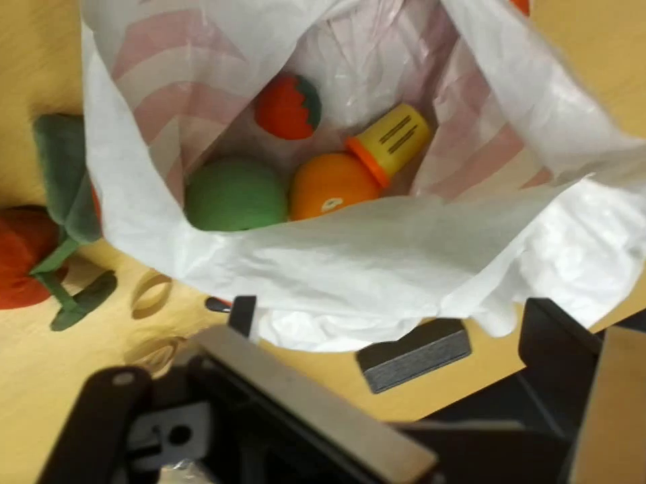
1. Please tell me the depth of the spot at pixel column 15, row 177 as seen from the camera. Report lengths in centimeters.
36.4
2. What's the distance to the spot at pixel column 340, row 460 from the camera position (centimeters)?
7.7
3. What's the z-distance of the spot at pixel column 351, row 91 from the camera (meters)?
0.393
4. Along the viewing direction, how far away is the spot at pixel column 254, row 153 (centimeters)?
39.7
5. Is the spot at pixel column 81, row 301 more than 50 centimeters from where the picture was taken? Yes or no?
No.
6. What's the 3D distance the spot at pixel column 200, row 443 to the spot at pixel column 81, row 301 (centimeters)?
31.4
